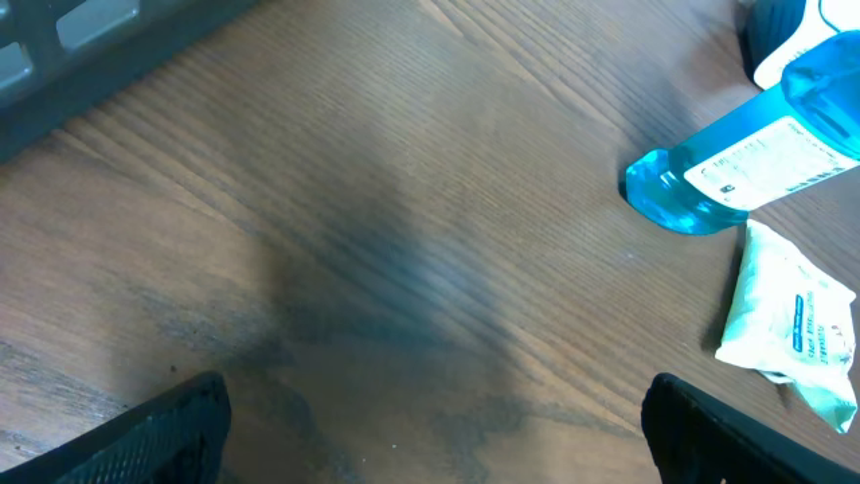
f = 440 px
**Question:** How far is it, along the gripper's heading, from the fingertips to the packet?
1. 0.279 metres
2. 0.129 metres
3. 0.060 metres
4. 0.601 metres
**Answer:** 2

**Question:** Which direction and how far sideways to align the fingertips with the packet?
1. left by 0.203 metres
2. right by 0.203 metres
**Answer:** 2

